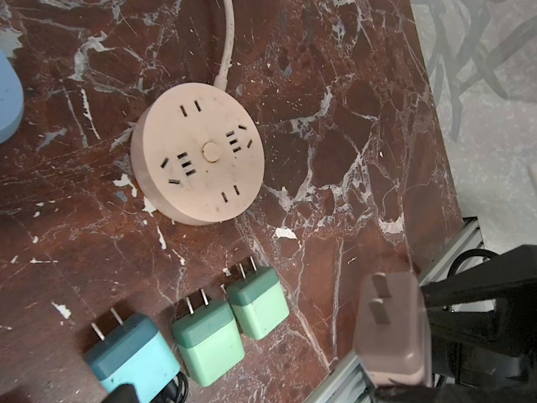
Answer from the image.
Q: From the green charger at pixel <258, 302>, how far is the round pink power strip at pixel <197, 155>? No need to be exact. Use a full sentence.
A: The green charger at pixel <258, 302> and the round pink power strip at pixel <197, 155> are 12 cm apart.
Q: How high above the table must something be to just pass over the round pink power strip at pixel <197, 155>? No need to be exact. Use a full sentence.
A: Measured up from the table, the highest point of the round pink power strip at pixel <197, 155> is at 3 cm.
